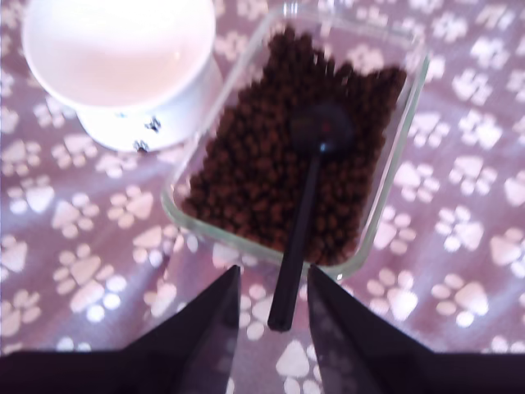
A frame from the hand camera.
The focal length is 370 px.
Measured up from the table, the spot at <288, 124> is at 4.5 cm.
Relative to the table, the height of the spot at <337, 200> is 4.5 cm.
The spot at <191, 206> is 5.3 cm above the table.
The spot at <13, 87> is 0.0 cm above the table.
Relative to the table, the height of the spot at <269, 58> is 4.1 cm.
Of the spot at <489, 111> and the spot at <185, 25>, the spot at <185, 25> is higher.
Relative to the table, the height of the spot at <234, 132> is 4.9 cm.
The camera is 24.1 cm above the table.
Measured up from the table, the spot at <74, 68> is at 4.5 cm.
